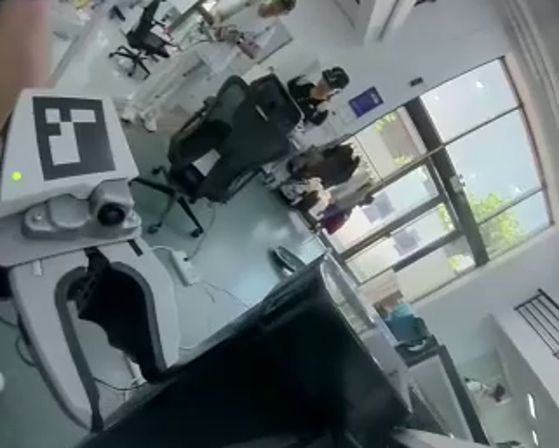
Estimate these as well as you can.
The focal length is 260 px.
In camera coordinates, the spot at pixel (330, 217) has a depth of 4.47 m.
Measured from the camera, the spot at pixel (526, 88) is 3.26 m away.
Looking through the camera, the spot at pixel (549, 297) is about 3.57 m away.
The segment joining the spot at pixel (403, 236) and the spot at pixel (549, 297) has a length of 3.67 m.
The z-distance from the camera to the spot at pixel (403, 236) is 4.73 m.
